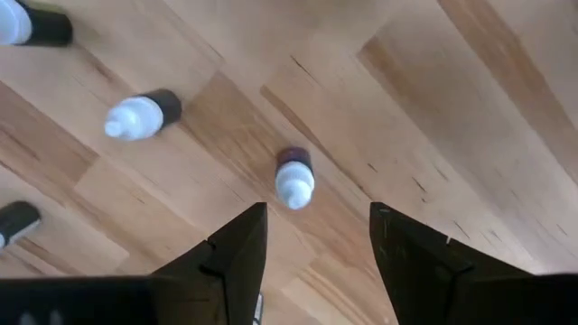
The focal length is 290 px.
In the comparison between the spot at pixel (313, 14) and the spot at pixel (279, 260), the closer to the camera is the spot at pixel (313, 14).
Of the spot at pixel (308, 136) and the tiny white-capped bottle at pixel (293, 179), the more distant from the viewpoint is the spot at pixel (308, 136).
In camera coordinates, the spot at pixel (306, 81) has a depth of 14.5 cm.
Measured point to point, the tiny white-capped bottle at pixel (293, 179) and the spot at pixel (330, 196) are 4.7 cm apart.
Looking through the camera, the spot at pixel (514, 132) is about 15.3 cm away.
